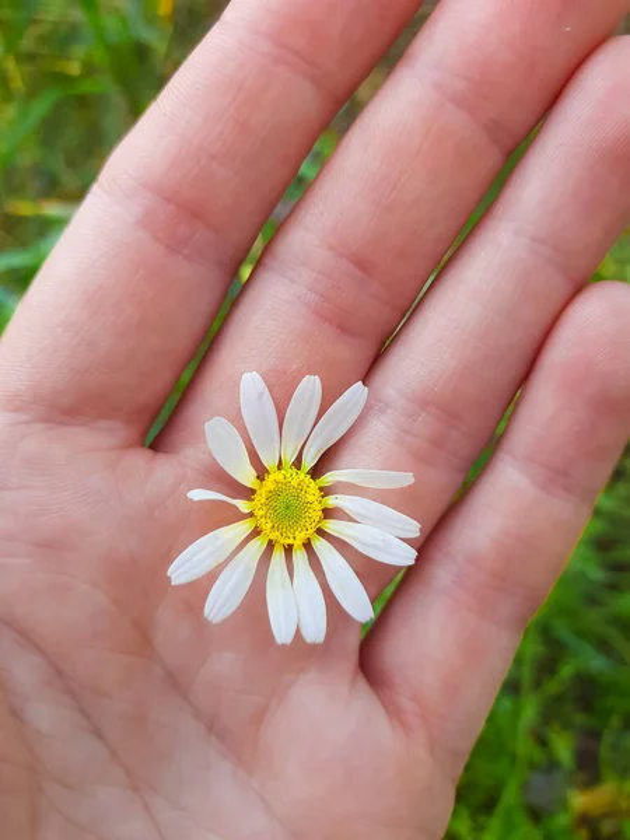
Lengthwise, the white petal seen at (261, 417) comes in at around 1 cm.
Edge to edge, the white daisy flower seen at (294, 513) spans 3 cm.
